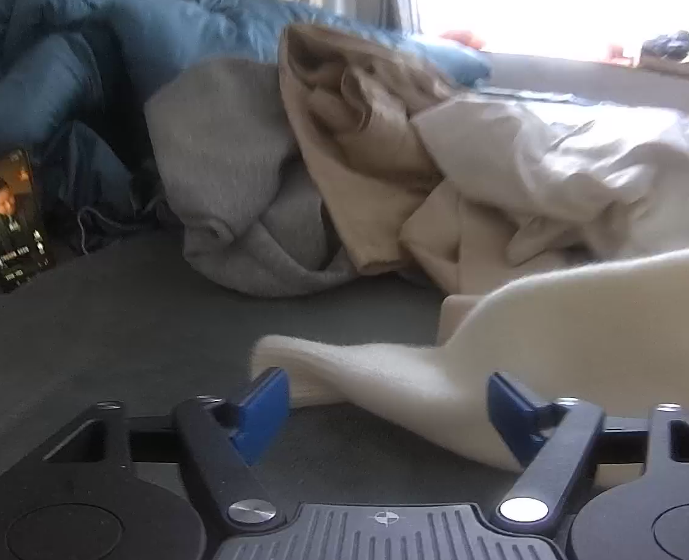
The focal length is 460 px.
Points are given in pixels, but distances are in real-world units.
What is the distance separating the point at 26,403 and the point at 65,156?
36.9 centimetres

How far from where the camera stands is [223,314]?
35.6 centimetres

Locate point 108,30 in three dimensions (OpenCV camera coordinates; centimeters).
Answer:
(-37.2, -37.4, 56.2)

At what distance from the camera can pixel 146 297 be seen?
384 millimetres

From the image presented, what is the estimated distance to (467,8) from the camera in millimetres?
2106

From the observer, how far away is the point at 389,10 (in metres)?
1.73

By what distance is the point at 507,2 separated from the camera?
2.03 m

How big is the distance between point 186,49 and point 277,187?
37.5cm

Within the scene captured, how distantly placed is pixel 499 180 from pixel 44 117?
1.766 ft

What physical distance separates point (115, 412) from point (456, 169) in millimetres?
351

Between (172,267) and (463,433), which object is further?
(172,267)

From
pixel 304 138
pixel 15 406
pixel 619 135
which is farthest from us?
pixel 304 138

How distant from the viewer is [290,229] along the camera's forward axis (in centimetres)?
38.5

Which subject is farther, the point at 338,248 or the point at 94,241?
the point at 94,241

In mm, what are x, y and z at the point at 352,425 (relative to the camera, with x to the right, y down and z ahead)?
(3, 80, 244)

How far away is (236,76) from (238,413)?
44.4 cm

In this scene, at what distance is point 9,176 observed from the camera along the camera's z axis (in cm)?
42.5

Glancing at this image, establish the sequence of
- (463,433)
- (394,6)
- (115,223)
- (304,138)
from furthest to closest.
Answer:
(394,6), (115,223), (304,138), (463,433)

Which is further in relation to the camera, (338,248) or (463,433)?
(338,248)

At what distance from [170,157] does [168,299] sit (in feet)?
0.43

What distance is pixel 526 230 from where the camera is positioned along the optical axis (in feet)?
1.05

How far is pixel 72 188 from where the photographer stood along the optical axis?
0.50m

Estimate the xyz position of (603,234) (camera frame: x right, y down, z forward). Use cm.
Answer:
(17.4, -3.0, 27.5)
